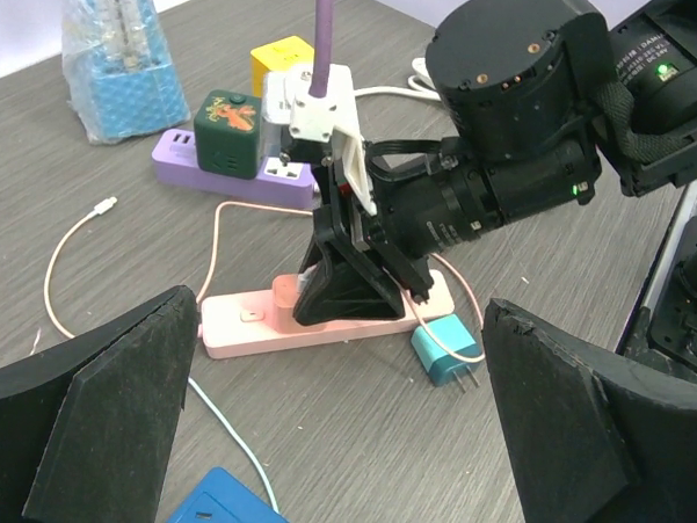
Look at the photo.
Query: If the picture were mirrored vertically, on which side of the pink power strip at column 244, row 316 would the teal charger at column 437, row 355 show up, right or left?
Result: right
Query: Which side of the gripper, right or left, faces away from the pink power strip at column 244, row 316 in the camera image?
Result: right
